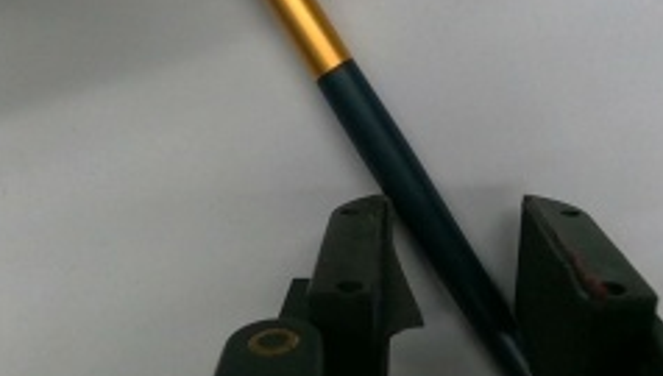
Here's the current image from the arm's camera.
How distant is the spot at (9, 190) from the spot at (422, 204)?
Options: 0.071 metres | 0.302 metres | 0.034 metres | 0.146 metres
0.071 metres
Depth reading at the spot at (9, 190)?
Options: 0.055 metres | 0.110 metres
0.110 metres
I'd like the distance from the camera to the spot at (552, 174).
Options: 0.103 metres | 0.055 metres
0.103 metres
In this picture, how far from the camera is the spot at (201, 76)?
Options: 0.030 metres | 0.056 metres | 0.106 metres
0.106 metres
